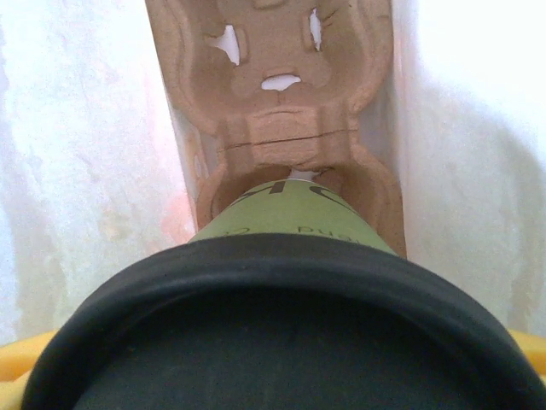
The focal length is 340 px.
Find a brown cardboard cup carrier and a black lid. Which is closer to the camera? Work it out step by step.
Brown cardboard cup carrier: pixel (273, 85), depth: about 18.8 cm
Black lid: pixel (273, 325), depth: about 5.7 cm
Compare the depths: 5.7 < 18.8
Answer: black lid
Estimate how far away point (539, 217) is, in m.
0.205
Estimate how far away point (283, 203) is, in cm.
11.3
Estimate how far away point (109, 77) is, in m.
0.204
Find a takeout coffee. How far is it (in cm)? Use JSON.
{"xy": [286, 218], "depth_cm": 9.5}
